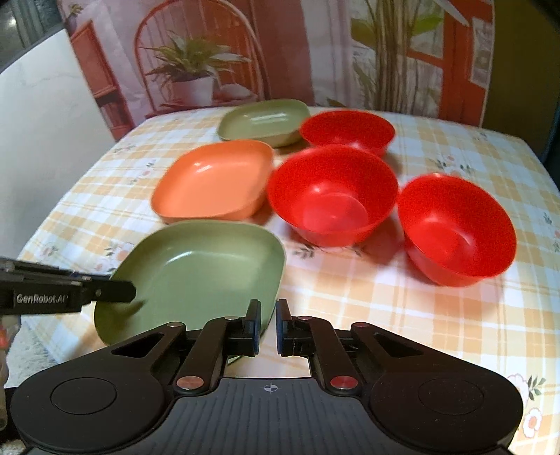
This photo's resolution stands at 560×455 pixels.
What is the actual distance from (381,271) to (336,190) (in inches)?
4.07

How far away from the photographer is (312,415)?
0.149 feet

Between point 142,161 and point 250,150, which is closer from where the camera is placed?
point 250,150

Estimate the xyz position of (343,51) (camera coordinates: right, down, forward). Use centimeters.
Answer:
(15.6, -40.4, 42.0)

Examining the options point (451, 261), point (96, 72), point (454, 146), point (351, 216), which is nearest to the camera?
point (451, 261)

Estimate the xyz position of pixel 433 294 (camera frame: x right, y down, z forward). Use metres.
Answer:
(0.143, 0.044, 0.193)

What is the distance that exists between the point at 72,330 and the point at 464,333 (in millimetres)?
405

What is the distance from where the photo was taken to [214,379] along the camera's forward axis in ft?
0.20

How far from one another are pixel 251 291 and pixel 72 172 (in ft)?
4.04

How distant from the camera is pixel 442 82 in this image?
0.37 meters

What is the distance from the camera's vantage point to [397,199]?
0.20m

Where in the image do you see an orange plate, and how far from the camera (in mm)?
(214, 182), 339 mm

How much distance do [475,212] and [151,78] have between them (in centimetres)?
86.2

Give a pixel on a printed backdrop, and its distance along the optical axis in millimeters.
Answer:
(196, 70), 571 millimeters

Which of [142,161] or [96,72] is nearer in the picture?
[142,161]

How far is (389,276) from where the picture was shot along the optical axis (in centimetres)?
21.4

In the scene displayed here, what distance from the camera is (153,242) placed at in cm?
22.1

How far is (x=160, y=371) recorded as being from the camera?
0.204 ft

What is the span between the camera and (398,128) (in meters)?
0.37
